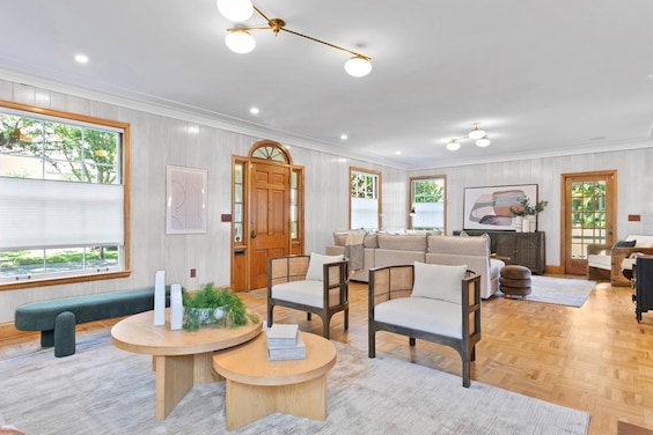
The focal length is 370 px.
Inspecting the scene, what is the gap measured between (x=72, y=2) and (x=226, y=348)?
8.49 feet

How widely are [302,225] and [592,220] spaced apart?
19.1ft

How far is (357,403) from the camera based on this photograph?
2288 millimetres

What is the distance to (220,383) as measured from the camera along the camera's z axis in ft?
8.39

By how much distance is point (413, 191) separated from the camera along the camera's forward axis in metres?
9.96

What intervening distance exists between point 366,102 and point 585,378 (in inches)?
141

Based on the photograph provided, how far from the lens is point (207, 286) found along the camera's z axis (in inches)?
105

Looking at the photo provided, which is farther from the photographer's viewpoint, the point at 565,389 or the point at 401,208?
the point at 401,208

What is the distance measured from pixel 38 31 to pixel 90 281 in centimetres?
255

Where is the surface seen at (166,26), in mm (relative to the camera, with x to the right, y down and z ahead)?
(-1247, -1486, 2809)

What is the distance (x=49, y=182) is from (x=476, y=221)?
27.1 ft

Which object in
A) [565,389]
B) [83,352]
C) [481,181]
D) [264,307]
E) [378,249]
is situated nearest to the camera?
[565,389]

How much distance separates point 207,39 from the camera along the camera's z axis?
3.04 meters

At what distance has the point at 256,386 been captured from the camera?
6.82ft

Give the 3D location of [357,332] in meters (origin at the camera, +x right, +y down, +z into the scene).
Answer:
(0.30, 1.16, 3.73)

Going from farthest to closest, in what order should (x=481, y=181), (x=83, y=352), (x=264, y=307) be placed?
(x=481, y=181), (x=264, y=307), (x=83, y=352)

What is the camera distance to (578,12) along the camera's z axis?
8.78 ft

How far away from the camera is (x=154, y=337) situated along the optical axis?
7.33ft

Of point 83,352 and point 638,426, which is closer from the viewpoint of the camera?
point 638,426

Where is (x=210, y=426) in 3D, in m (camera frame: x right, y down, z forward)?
(-0.65, 1.16, 2.02)

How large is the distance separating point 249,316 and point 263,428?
82 cm

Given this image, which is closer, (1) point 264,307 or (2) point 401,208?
(1) point 264,307

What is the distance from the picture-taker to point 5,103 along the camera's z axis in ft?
11.3
